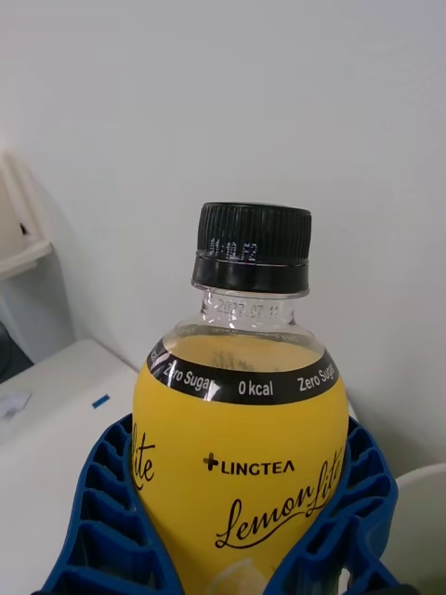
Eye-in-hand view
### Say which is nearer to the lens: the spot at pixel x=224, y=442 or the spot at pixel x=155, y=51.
spot at pixel x=224, y=442

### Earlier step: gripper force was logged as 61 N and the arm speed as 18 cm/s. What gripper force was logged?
61 N

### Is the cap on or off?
On

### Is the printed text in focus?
The larger text on the label is sharp enough to read easily.

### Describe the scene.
A blue gripper with ribbed fingers is around a bottle that has a yellow label and a black cap. Behind it are a plain pale wall and a white surface with a small blue mark on it. Parts of other pale objects show at the left and right edges.

